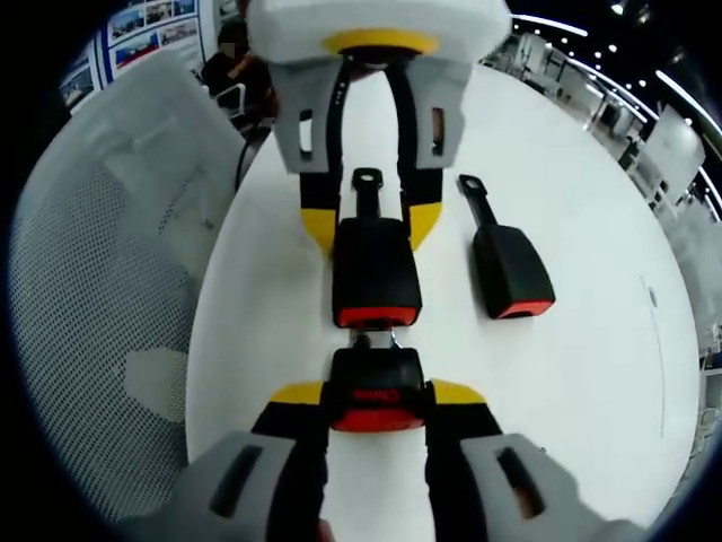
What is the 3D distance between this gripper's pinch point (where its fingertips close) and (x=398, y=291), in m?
0.06

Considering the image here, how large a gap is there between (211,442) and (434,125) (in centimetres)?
22.9

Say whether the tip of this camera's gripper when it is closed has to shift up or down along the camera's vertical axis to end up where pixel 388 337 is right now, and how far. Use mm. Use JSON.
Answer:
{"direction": "up", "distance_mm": 28}

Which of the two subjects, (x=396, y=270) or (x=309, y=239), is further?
(x=309, y=239)

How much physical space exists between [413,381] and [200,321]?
151 millimetres

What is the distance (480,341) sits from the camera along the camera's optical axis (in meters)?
0.15

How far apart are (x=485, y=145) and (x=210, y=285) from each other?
371 mm

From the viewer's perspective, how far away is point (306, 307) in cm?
15.3

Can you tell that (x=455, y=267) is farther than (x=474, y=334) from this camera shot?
Yes

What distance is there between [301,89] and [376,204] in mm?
117

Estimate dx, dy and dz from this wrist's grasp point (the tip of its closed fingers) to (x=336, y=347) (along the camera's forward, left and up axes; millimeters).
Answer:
(17, 23, 19)

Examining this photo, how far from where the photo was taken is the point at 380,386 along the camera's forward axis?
0.11 metres

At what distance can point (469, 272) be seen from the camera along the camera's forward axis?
17.1cm

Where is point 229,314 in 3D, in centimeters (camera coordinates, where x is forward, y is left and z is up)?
(14.8, 9.8, -2.6)

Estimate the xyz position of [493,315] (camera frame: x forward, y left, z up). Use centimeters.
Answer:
(14.6, -8.5, -2.6)

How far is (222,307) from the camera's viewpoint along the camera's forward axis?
0.490 ft

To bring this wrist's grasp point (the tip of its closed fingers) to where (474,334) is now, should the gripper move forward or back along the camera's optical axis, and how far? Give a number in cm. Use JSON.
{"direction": "forward", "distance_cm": 2.3}

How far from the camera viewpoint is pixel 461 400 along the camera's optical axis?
0.08 meters

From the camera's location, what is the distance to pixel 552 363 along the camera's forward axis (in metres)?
0.14

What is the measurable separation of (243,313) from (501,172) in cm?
31.1

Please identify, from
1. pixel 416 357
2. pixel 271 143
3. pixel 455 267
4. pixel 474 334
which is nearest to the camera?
pixel 416 357

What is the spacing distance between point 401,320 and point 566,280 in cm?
18.1

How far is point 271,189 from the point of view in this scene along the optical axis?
207 millimetres

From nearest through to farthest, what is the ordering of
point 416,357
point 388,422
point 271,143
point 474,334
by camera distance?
point 388,422, point 416,357, point 474,334, point 271,143

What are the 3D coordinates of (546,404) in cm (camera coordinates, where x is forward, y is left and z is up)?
(12.2, -13.2, -9.4)

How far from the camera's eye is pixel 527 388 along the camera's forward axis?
12.9 centimetres

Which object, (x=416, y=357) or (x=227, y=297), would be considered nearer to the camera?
(x=416, y=357)
